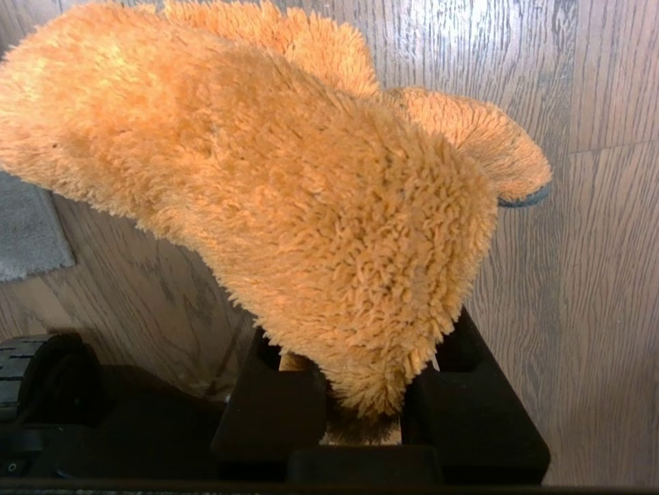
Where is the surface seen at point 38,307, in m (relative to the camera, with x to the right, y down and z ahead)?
(-0.343, 0.070, 0.503)

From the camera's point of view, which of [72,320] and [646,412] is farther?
[646,412]

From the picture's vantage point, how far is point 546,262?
501 mm

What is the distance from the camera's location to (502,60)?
0.41m

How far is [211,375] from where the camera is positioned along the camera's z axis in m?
0.55

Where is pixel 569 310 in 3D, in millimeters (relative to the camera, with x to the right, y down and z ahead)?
(281, 74, 529)

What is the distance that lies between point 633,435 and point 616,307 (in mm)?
222

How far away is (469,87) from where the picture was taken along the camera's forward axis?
42.1 cm

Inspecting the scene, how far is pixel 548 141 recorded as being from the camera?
445 millimetres

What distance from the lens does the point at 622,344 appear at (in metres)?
0.55

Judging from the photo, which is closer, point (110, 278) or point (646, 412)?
point (110, 278)

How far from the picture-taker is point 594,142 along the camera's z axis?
0.45m

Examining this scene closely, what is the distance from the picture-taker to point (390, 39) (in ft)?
1.32

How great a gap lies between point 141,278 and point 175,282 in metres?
0.04

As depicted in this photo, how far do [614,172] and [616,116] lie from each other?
58 millimetres

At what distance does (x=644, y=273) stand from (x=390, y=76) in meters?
0.38

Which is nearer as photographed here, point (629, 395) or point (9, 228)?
point (9, 228)
